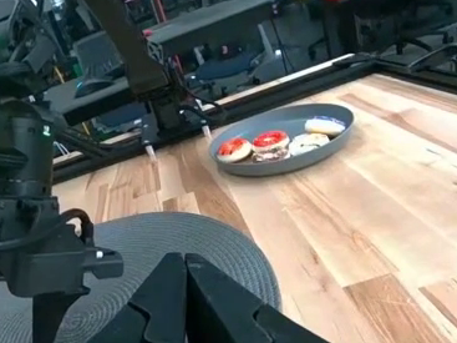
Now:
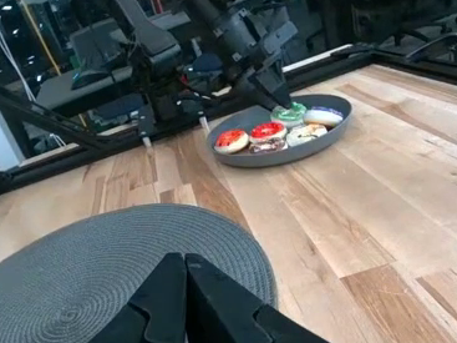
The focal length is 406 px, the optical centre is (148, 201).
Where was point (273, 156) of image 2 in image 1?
[275, 165]
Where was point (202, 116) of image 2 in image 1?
[204, 125]
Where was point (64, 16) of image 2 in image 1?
[67, 25]
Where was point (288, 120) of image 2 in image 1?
[290, 129]
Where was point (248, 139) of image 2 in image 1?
[250, 147]
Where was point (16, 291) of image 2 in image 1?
[20, 299]
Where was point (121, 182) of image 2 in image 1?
[124, 191]
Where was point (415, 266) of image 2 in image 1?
[417, 275]
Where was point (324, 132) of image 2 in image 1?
[326, 142]
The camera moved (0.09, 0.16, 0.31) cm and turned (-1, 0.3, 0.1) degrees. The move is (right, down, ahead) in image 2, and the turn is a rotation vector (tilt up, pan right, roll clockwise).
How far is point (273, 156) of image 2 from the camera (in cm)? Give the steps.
Same point in image 1: (275, 165)
Lens distortion: small
Without the rotation = (275, 165) rotated by (1, -0.3, -0.1) degrees = (273, 158)
Parallax in y = 158 - 156 = 2 px, too small to triangulate
Estimated depth ≈ 48.6 cm
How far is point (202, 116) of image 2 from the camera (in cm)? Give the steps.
Same point in image 1: (204, 125)
Lens distortion: small
Without the rotation = (204, 125) rotated by (1, -0.3, -0.1) degrees = (202, 118)
Parallax in y = 118 - 116 = 2 px, too small to triangulate
Estimated depth ≈ 70.6 cm
